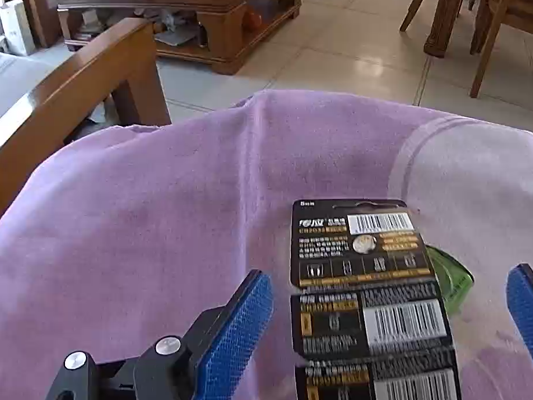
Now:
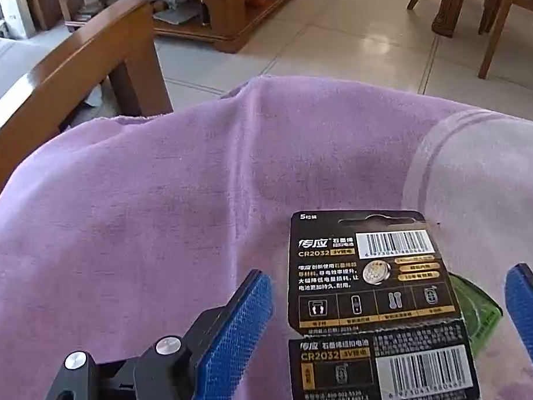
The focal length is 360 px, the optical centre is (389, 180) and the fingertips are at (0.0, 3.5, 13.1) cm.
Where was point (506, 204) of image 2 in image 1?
[480, 195]
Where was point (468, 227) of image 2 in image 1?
[445, 214]
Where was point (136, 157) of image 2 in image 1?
[154, 156]
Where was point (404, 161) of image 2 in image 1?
[390, 160]
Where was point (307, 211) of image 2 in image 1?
[306, 199]
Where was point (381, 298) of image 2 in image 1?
[368, 263]
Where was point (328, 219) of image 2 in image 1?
[324, 205]
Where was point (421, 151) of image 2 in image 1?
[403, 151]
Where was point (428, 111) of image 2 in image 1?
[411, 117]
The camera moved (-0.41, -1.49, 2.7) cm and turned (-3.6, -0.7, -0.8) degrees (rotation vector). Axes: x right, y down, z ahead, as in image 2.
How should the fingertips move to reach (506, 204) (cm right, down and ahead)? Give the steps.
Same point in image 1: (480, 195)
Lens distortion: small
Corrected for the turn = (480, 195) rotated by (3.6, 0.7, 0.8) degrees = (485, 174)
Disparity in y = 174 - 204 = -30 px
Pixels from centre = 174 - 180 = -6 px
Depth = (focal length · move down - pixels from centre · move ahead) / disparity = (360 · (-1.49) - (-6) · 2.7) / (-30) = (-536.4 - (-16.2)) / (-30) = -520.2 / (-30) = 17.3 cm
Right of the camera ≈ 5.9 cm
Down from the camera ≈ 1.2 cm
Offset = (right, down, depth) - fingertips = (5.9, 1.2, 17.3) - (0.0, 3.5, 13.1) = (5.9, -2.3, 4.2) cm
Between the fingers? no
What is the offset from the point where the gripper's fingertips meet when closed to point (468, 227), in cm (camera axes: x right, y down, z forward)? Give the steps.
Same point in image 1: (445, 214)
Lens distortion: small
Corrected for the turn = (445, 214) rotated by (3.6, 0.7, 0.8) degrees = (449, 192)
Disparity in y = 192 - 227 = -35 px
Pixels from centre = 192 - 180 = 12 px
Depth = (focal length · move down - pixels from centre · move ahead) / disparity = (360 · (-1.49) - 12 · 2.7) / (-35) = (-536.4 - 32.4) / (-35) = -568.8 / (-35) = 16.3 cm
Right of the camera ≈ 3.7 cm
Down from the camera ≈ 2.2 cm
Offset = (right, down, depth) - fingertips = (3.7, 2.2, 16.3) - (0.0, 3.5, 13.1) = (3.7, -1.3, 3.2) cm
Between the fingers? no
